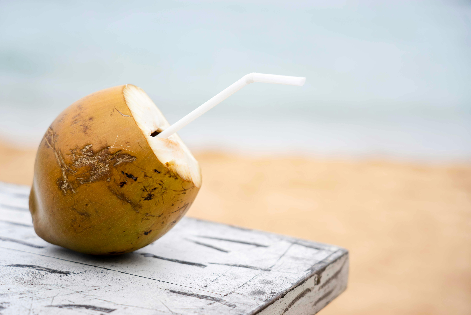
In real life, the white coconut flesh seen at column 161, row 146 is about 0.13 m long.
The coconut seen at column 111, row 175 is roughly 0.17 m across.
